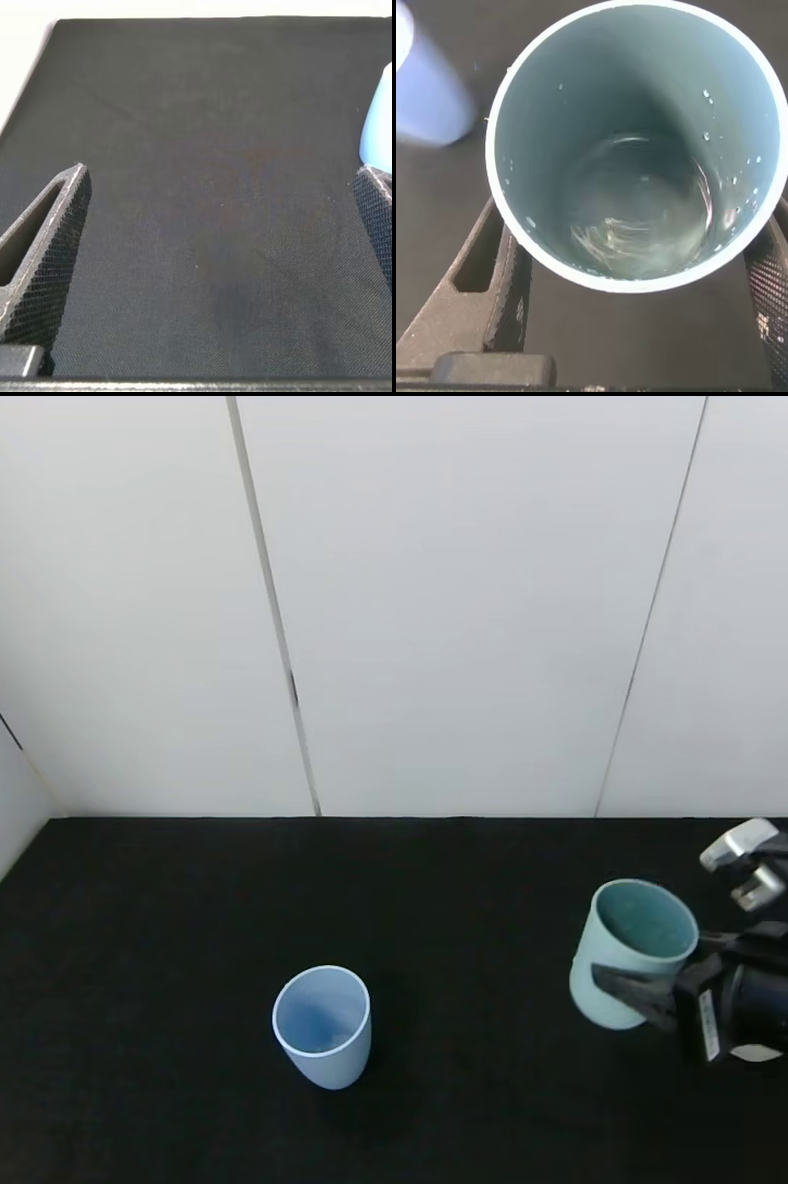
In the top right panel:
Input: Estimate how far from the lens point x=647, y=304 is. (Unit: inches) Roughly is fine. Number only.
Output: 10
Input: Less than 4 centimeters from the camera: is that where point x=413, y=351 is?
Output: nope
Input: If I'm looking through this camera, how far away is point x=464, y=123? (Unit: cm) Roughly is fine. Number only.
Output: 33
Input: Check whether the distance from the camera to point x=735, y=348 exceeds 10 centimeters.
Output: yep
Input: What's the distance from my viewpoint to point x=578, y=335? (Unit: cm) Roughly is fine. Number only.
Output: 27
